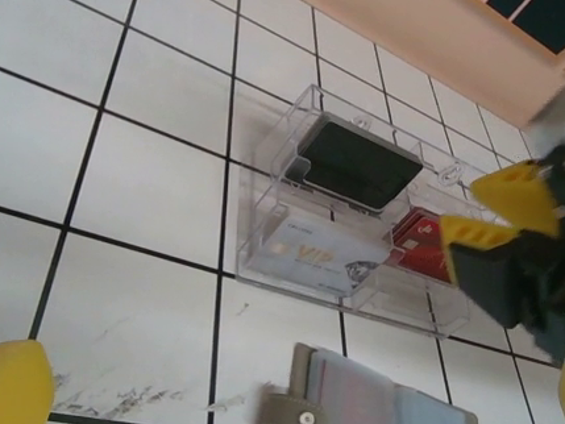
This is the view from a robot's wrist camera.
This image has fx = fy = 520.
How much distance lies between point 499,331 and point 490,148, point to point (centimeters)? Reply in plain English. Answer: Point 499,331 and point 490,148 sit about 30.0 centimeters from each other.
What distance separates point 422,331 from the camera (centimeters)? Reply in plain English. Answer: Relative to the camera, point 422,331 sits at a depth of 42.3 centimeters.
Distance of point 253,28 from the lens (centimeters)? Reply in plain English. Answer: The z-distance from the camera to point 253,28 is 52.5 centimeters.
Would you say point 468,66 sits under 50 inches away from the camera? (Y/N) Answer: Y.
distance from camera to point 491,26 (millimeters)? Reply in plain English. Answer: Looking through the camera, point 491,26 is about 687 millimeters away.
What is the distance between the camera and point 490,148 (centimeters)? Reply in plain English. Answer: Point 490,148 appears at a camera distance of 69.6 centimeters.
